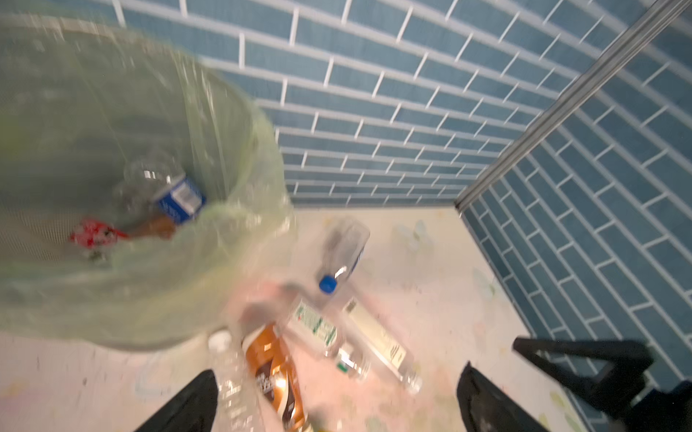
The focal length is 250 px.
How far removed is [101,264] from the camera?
12.8cm

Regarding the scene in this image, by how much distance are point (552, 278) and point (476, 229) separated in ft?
0.789

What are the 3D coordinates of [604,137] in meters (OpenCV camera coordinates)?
(0.560, -0.157, 0.574)

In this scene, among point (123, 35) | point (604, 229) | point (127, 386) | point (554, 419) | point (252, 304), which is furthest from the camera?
point (604, 229)

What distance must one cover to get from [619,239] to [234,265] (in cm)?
75.7

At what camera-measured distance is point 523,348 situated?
216mm

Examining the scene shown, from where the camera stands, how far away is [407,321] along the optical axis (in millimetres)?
512

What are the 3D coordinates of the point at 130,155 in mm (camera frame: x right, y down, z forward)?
(-290, -76, 326)

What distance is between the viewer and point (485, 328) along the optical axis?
58.1 cm

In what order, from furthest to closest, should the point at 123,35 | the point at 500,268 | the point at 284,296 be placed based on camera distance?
the point at 500,268 → the point at 284,296 → the point at 123,35

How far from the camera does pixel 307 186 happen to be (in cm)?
58.7

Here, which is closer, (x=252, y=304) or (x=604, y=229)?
(x=252, y=304)

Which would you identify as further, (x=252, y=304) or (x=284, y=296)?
(x=284, y=296)

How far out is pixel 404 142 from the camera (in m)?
0.572

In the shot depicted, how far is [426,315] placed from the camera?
1.766 feet

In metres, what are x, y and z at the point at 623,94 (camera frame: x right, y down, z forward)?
(0.567, -0.230, 0.552)

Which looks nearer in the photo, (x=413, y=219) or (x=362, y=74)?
(x=362, y=74)

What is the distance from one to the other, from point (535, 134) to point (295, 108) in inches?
24.63

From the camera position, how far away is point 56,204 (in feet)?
0.932

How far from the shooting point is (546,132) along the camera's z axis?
0.660 m

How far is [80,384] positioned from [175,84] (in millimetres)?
371

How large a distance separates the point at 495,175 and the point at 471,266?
27.4cm

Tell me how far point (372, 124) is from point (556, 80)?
421mm
